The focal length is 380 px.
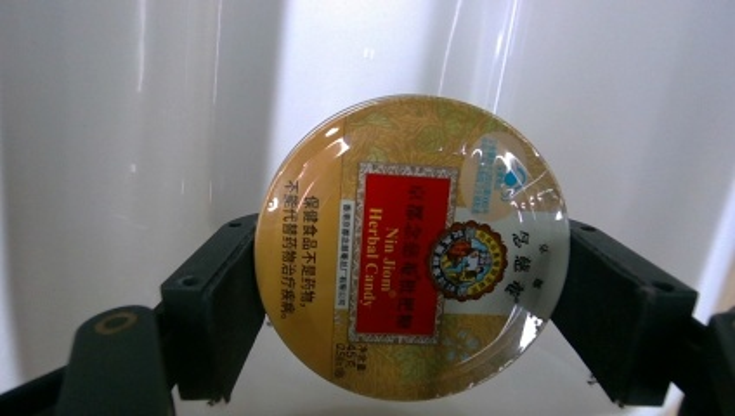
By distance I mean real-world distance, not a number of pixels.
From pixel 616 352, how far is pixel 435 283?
0.118 feet

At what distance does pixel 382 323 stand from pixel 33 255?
0.211 m

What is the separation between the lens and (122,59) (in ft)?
0.594

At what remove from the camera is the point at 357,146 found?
74 mm

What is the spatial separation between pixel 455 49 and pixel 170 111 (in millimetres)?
154

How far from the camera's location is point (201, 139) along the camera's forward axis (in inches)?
7.70

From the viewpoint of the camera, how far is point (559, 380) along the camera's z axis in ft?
0.899

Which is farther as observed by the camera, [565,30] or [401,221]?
[565,30]

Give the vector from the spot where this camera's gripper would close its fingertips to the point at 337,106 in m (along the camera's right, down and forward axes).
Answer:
(-0.025, -0.061, 0.091)

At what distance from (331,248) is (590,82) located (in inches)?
8.61

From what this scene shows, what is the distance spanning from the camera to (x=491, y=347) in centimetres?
8.2

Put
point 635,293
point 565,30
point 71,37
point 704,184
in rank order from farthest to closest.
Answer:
point 704,184 → point 565,30 → point 71,37 → point 635,293

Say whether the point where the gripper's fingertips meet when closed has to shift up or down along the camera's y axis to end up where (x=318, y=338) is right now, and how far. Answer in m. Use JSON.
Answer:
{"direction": "down", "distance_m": 0.022}

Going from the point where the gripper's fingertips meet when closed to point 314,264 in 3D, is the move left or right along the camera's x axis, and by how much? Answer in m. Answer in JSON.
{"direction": "left", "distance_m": 0.020}

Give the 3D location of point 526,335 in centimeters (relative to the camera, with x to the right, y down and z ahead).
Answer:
(3.5, 2.8, 8.2)

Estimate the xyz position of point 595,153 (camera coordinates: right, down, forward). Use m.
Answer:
(0.143, -0.034, 0.234)

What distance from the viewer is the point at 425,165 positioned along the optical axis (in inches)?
2.94

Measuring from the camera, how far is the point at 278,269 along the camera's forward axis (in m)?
0.078

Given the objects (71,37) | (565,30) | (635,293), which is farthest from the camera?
(565,30)

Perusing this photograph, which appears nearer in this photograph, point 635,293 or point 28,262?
point 635,293

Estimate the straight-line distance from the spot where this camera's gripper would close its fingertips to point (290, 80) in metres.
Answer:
0.122

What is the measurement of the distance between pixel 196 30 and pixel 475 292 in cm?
18.2

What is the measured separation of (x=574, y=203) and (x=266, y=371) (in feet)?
0.727

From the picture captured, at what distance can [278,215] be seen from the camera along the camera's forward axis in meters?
0.076

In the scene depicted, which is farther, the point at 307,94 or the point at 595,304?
the point at 307,94

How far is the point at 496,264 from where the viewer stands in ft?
0.258

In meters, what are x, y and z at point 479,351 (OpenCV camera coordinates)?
(0.024, 0.031, 0.082)
